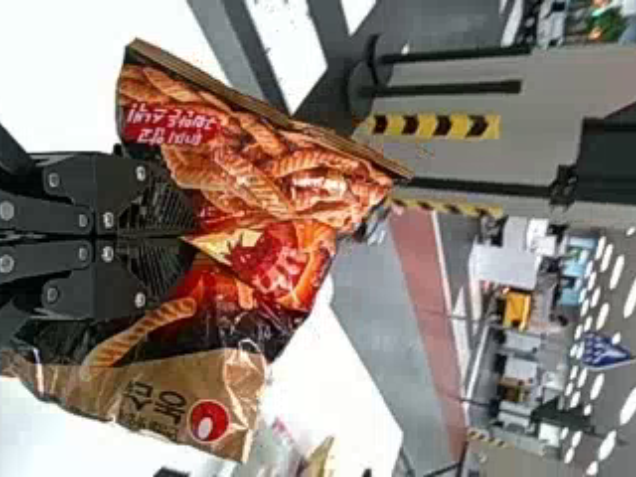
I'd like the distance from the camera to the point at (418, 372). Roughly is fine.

4.65 m

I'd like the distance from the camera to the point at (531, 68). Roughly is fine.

2.37 m

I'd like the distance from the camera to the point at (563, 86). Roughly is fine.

2.23 m

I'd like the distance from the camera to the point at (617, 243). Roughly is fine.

8.77 m

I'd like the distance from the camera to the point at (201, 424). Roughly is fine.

0.23 m

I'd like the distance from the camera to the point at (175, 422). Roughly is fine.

0.24 m

